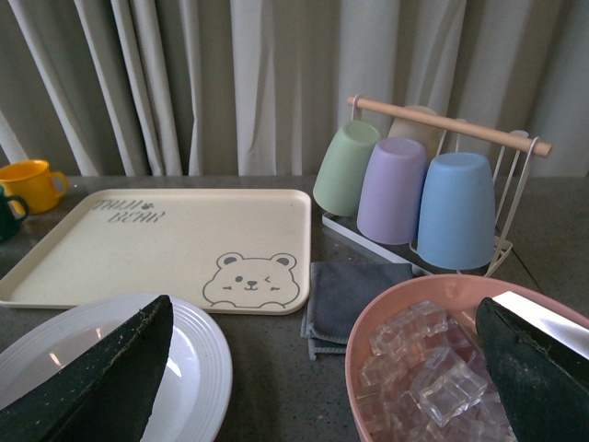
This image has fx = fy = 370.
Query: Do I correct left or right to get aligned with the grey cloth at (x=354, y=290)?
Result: right
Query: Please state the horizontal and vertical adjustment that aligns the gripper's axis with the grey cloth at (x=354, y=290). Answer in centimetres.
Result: 5.9 right, then 20.3 down
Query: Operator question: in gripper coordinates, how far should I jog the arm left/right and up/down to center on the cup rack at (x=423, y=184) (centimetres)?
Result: 12.7 right, then 8.7 down
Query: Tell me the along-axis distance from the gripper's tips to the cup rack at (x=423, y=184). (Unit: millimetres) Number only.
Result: 281
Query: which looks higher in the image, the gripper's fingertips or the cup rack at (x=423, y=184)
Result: the cup rack at (x=423, y=184)
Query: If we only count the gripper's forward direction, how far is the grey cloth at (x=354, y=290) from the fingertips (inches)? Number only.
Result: 9.8
